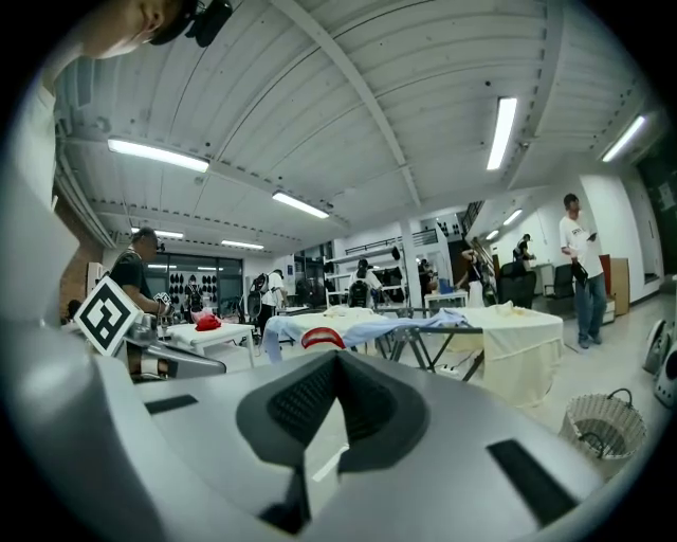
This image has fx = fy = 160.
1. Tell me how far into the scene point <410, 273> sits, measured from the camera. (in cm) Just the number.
345
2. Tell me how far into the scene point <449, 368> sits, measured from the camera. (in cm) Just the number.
142
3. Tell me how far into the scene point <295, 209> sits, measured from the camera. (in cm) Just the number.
328
